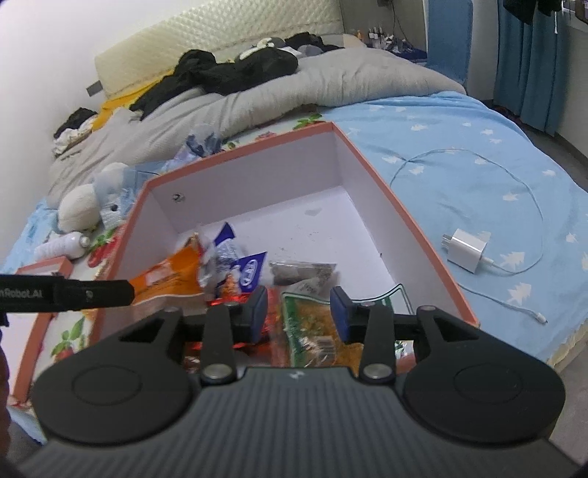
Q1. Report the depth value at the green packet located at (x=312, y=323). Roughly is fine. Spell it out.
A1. Twenty-four centimetres.

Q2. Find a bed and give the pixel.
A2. (x=459, y=146)

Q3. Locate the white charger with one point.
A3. (x=470, y=250)

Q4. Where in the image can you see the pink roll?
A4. No pink roll in this image.

